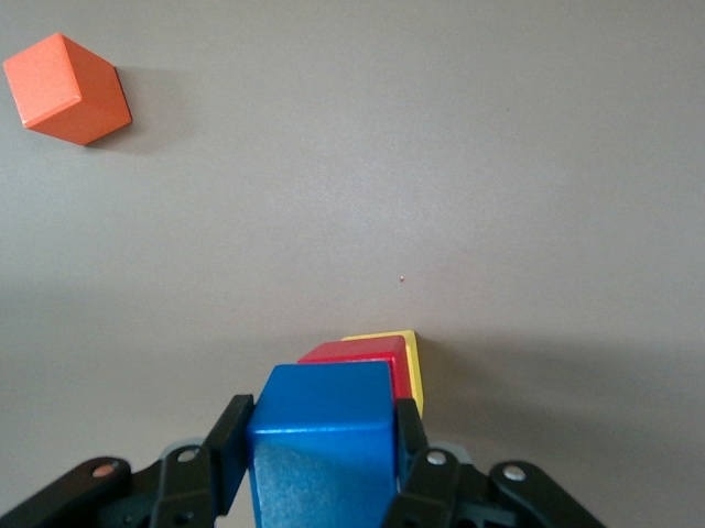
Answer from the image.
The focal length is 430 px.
Camera distance of pixel (438, 127)?
(A) 13.9cm
(B) 28.3cm

(B) 28.3cm

i need the depth for pixel (333, 188)
(A) 47.8cm
(B) 18.6cm
(C) 76.8cm
(D) 29.8cm

(D) 29.8cm

I'm trying to tell which is farther from the camera, pixel (554, 133) or pixel (137, 139).
(A) pixel (554, 133)
(B) pixel (137, 139)

(B) pixel (137, 139)

quick q: pixel (281, 198) under 80cm from the cam?
(A) No
(B) Yes

(B) Yes

Can you tell how far pixel (25, 157) is from the camera?
(A) 35.2cm
(B) 23.9cm

(A) 35.2cm

In this picture, how far from the camera is pixel (364, 54)?
(A) 59.5cm
(B) 14.4cm
(C) 29.2cm

(C) 29.2cm

